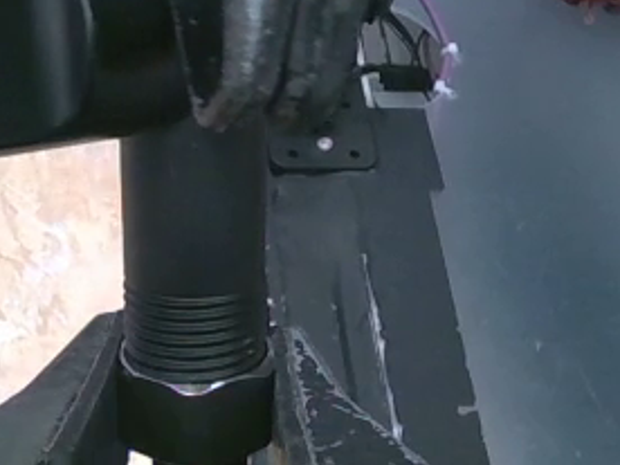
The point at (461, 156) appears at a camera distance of 0.589 meters.
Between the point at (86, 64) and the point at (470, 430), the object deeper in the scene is the point at (470, 430).
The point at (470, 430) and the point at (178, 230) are 0.405 meters apart.
